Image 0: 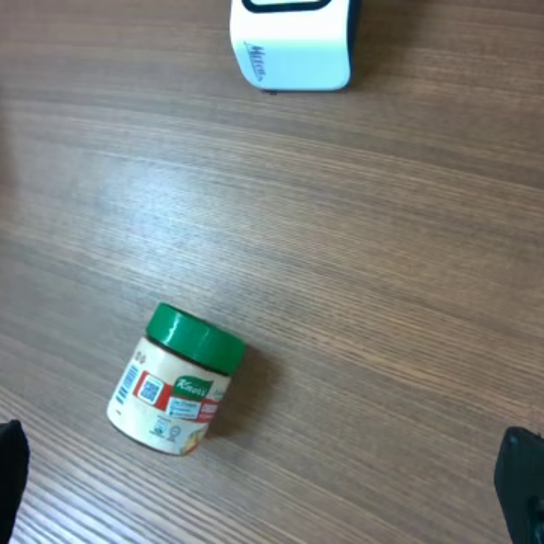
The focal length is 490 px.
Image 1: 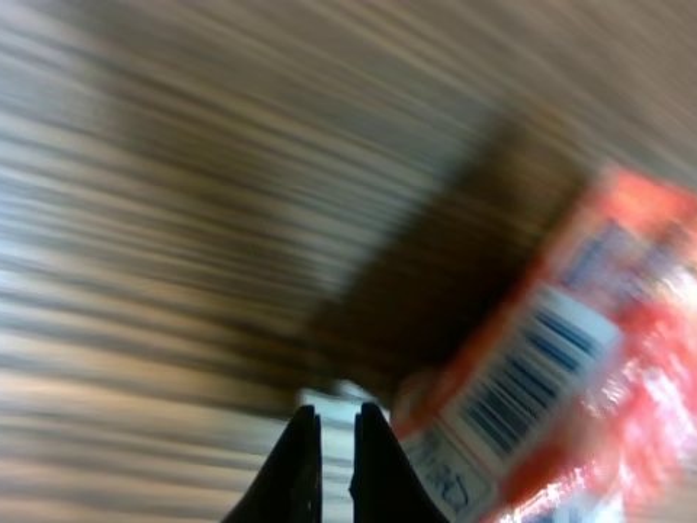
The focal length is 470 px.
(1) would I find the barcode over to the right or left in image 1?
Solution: Right.
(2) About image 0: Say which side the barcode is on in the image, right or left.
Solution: Left.
